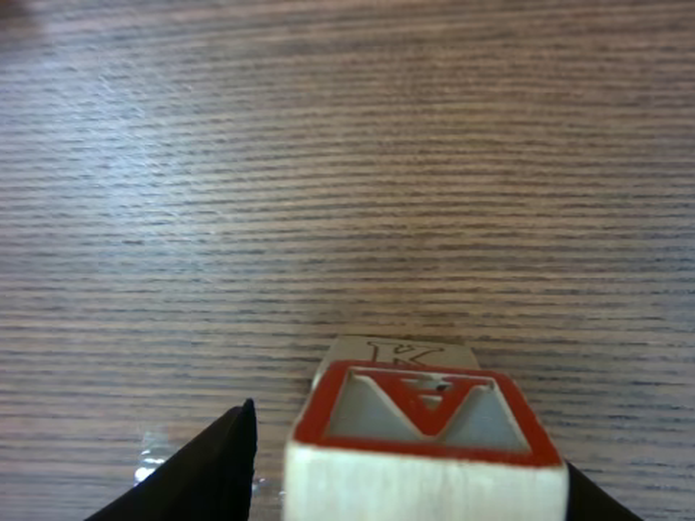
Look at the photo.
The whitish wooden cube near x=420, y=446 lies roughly 4cm from the fingertips.
